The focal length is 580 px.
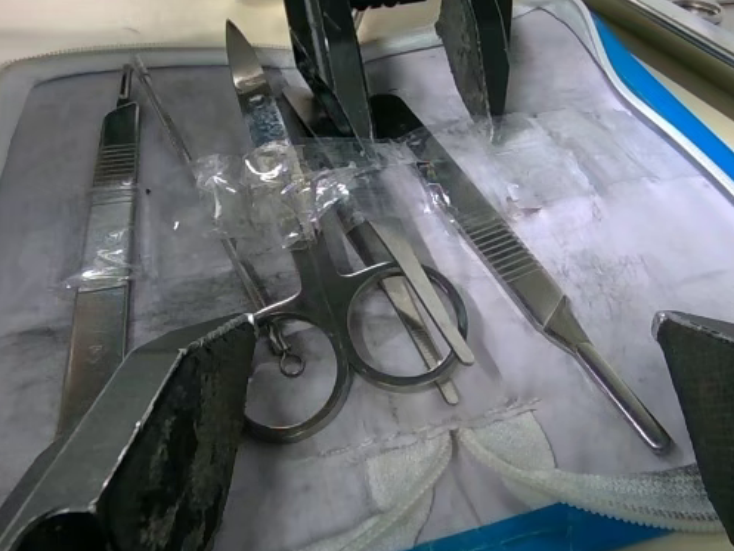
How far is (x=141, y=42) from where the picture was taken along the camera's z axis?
0.639 ft

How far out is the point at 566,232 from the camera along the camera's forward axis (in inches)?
4.75

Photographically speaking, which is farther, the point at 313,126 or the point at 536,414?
the point at 313,126

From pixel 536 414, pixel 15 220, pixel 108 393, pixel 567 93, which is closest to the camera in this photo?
pixel 108 393

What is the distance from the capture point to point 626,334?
4.06 inches

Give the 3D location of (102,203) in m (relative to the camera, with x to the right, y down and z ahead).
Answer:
(-0.055, -0.015, 0.124)

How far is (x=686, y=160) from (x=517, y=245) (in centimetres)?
5.4

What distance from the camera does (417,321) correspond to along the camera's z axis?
4.16 inches

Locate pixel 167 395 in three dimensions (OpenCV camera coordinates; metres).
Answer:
(-0.024, 0.014, 0.070)

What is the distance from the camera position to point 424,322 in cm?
10.5

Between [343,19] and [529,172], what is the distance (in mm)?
58

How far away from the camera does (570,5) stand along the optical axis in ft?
0.586

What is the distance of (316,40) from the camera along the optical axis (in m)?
0.141

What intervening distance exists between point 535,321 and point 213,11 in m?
0.165

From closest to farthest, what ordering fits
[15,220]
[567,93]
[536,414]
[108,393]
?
[108,393], [536,414], [15,220], [567,93]

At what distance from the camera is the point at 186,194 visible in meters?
0.125

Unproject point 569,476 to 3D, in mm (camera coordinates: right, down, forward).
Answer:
(30, 30, 83)

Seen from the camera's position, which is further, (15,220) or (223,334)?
(15,220)

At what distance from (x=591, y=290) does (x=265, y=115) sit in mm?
86

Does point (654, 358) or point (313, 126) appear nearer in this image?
point (654, 358)

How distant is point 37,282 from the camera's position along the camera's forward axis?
10.9 cm

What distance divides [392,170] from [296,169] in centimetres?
2.1

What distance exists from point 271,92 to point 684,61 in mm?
123
